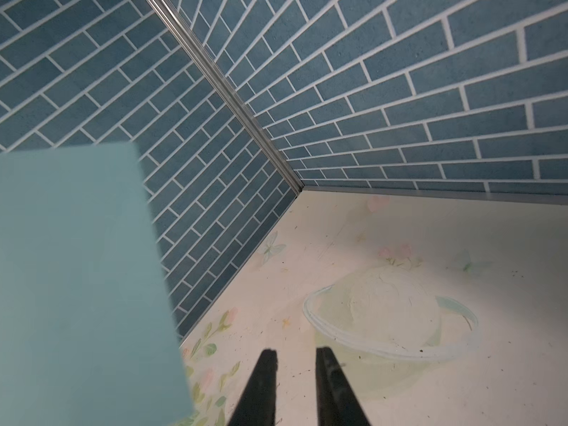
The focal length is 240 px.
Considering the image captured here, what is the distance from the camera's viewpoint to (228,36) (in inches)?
21.76

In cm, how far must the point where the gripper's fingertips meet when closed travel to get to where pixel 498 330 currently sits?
30.6

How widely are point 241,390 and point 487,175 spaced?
54.3cm

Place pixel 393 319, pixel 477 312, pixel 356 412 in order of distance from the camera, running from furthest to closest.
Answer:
pixel 393 319
pixel 477 312
pixel 356 412

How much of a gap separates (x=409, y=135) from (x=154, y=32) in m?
0.639

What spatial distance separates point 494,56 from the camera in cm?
27.7

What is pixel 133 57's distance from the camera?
591mm

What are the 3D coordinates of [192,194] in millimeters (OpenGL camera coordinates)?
(-261, 49, -693)

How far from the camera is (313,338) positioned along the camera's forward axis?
40.4cm

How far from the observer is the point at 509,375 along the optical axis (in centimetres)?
23.5

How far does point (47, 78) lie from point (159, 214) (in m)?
0.336

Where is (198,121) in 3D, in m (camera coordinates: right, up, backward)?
(-0.238, 0.237, -0.683)

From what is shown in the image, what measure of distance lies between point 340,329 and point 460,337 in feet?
0.541

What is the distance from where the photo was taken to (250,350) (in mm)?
475

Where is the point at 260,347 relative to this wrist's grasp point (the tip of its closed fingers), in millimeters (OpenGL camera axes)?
(-50, -193, -372)

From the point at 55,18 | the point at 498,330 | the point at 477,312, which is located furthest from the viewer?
the point at 55,18

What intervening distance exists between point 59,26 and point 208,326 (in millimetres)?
697

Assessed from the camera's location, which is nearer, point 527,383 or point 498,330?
point 527,383

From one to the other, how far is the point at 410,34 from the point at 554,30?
13.9 cm

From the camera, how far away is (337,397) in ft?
0.217

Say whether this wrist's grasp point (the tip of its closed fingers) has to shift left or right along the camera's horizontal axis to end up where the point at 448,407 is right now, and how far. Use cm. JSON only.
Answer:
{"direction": "right", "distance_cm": 17.5}

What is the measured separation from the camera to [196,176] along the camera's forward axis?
695mm

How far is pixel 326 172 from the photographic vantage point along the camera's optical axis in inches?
27.78

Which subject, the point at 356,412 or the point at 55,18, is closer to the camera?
the point at 356,412

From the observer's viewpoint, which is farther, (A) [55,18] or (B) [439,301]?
(A) [55,18]

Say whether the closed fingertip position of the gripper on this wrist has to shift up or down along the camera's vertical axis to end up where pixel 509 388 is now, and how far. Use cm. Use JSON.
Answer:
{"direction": "down", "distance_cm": 11.2}

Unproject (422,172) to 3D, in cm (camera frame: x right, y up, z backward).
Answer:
(27.4, 7.5, -47.0)
